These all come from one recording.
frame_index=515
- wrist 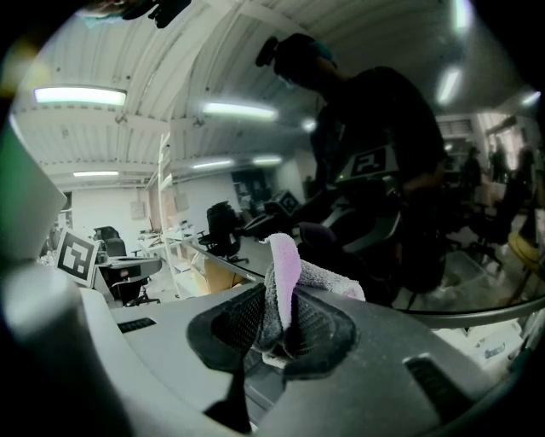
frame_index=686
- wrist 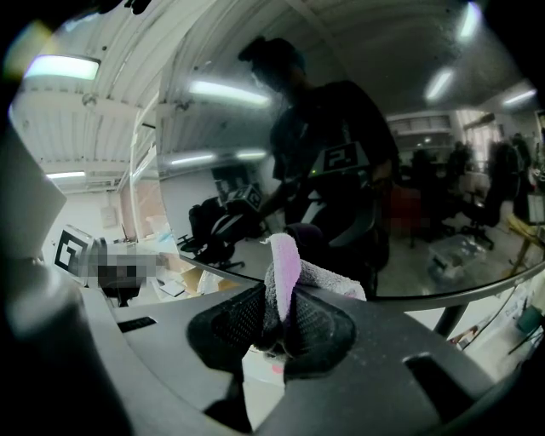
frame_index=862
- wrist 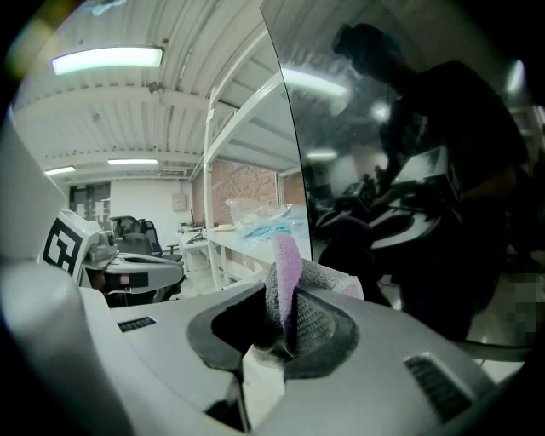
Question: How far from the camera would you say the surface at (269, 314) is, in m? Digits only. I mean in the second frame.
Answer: 0.087

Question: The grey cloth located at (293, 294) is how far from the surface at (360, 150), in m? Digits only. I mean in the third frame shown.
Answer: 0.120

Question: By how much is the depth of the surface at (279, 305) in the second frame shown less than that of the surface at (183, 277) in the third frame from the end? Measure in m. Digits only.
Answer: 0.973

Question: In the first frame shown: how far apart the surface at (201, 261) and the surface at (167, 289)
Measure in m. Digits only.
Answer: 2.278

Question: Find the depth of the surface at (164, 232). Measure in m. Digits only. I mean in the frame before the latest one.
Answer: 0.461

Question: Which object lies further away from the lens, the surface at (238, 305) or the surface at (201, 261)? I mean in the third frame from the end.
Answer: surface at (201, 261)

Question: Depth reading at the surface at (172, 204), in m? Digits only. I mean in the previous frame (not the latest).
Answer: 0.265

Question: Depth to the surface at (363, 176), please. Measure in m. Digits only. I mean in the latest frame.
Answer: 0.086

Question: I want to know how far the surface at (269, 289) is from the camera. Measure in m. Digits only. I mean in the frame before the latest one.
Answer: 0.089

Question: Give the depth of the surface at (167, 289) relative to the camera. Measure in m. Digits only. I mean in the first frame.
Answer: 1.876

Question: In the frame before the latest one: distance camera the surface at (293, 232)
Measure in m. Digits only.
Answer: 0.140

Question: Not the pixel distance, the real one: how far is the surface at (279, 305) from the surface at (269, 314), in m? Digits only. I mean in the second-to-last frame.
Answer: 0.016

